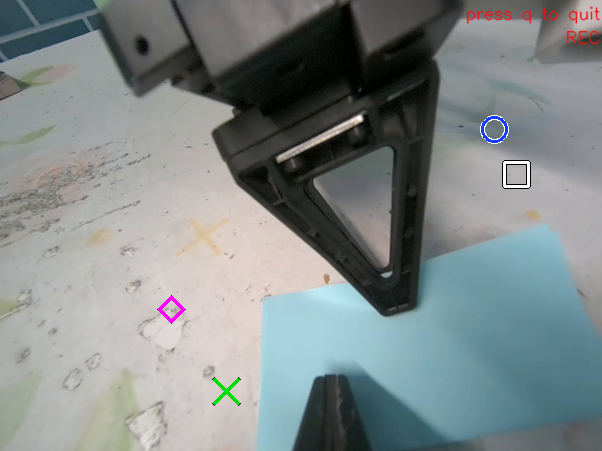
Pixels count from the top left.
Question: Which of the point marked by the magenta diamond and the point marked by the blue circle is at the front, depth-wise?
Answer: The point marked by the magenta diamond

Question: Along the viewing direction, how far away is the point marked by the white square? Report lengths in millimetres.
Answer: 147 millimeters

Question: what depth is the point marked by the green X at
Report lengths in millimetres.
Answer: 104 millimeters

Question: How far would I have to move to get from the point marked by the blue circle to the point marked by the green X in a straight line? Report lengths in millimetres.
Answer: 216 millimeters

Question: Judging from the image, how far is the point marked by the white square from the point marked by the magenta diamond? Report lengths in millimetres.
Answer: 201 millimeters

